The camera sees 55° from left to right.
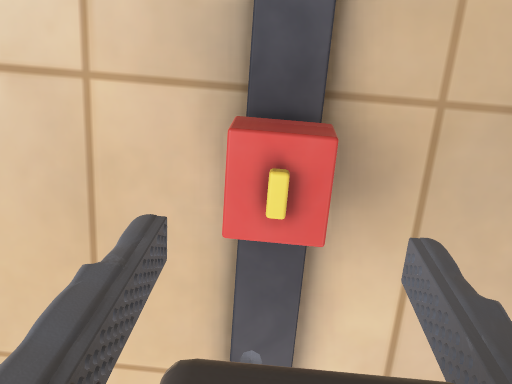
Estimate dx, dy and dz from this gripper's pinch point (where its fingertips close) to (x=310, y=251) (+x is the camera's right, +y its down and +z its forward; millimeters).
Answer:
(28, 22, 171)

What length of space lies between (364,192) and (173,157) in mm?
127

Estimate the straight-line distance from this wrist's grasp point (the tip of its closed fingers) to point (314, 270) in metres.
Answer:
0.182

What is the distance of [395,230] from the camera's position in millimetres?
329

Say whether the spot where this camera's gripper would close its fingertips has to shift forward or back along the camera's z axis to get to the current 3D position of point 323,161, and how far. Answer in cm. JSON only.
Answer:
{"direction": "forward", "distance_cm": 7.6}

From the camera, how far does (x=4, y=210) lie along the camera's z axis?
0.343m

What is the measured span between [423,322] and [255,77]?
0.184 meters

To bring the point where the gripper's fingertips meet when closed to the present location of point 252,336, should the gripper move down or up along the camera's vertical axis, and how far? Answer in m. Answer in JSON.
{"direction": "down", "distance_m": 0.082}

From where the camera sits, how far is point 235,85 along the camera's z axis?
11.95 inches

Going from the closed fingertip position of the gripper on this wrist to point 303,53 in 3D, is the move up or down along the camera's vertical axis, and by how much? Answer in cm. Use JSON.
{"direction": "up", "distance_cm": 9.8}

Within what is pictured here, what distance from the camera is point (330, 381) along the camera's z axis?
0.153 feet

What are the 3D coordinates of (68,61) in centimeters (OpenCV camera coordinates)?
(-11.7, -8.1, 30.5)

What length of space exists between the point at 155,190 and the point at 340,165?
0.124 metres

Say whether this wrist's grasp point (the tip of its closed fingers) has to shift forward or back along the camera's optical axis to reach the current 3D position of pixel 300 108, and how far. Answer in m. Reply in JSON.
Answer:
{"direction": "forward", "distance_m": 0.121}

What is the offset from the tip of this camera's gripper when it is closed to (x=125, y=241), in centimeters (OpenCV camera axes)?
(-4.8, -0.5, -2.3)

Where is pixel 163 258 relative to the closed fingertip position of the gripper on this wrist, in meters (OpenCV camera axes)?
(-0.041, 0.003, -0.003)

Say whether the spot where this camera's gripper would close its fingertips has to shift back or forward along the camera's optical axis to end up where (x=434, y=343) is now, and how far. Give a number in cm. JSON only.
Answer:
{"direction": "back", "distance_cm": 3.7}

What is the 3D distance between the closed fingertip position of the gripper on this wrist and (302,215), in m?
0.088

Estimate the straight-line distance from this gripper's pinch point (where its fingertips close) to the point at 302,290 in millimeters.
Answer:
190

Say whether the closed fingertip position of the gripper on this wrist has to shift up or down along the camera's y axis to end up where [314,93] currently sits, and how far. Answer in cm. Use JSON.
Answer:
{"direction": "up", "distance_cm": 7.6}
